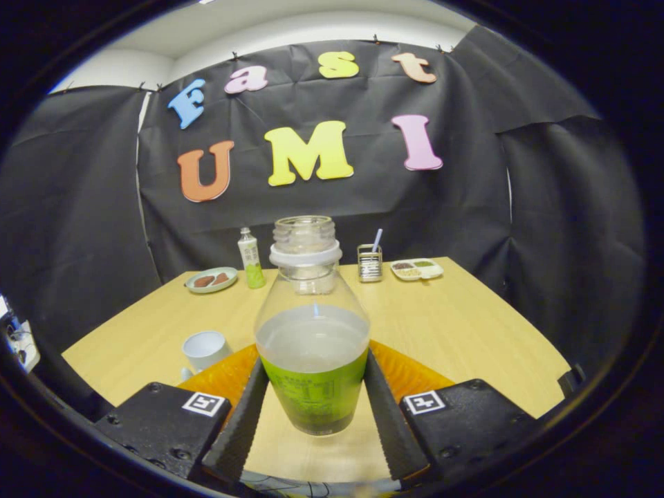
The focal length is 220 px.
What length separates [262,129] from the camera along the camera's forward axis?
0.80 metres

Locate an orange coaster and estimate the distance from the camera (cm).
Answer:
(408, 377), 8.7 cm

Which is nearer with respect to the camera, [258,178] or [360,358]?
[360,358]

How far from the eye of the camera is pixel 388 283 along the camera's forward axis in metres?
0.61

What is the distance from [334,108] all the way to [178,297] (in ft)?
3.45

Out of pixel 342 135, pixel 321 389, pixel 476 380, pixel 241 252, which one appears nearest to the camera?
pixel 476 380

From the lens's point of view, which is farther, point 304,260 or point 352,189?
point 352,189

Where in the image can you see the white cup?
(205, 349)

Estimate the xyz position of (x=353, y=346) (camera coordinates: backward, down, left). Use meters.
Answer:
(-0.096, 0.052, -0.011)

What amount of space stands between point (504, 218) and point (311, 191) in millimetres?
882

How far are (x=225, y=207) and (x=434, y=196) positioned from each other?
863 millimetres

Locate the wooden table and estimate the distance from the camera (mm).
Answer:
(463, 325), 363 mm

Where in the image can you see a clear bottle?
[312, 332]

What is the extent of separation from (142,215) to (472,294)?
4.701 feet

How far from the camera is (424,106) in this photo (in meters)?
0.73

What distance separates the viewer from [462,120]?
0.72 m

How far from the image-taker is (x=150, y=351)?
300 mm

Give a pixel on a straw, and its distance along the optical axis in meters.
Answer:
(377, 239), 0.695 meters

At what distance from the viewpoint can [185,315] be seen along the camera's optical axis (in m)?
0.48

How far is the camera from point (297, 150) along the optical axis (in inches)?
32.20

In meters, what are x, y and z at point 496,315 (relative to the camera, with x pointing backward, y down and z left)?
(-0.359, 0.160, -0.361)

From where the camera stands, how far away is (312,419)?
4.08 inches

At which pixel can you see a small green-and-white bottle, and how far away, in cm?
[250, 259], 64.6 cm
